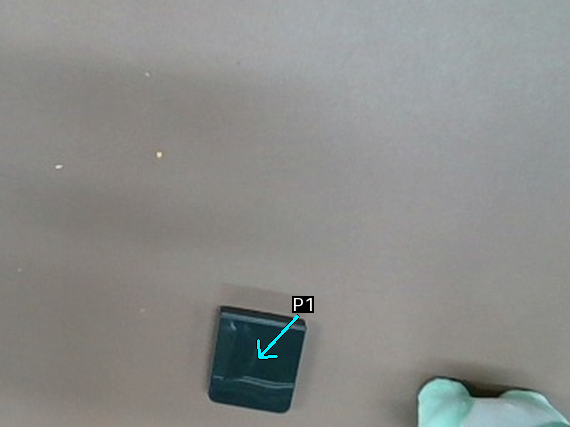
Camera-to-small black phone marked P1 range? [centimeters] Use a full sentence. Along the camera's viewing axis, the small black phone marked P1 is 52.8 cm out.
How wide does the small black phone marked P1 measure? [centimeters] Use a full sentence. Width-wise, the small black phone marked P1 comes in at 7.2 cm.
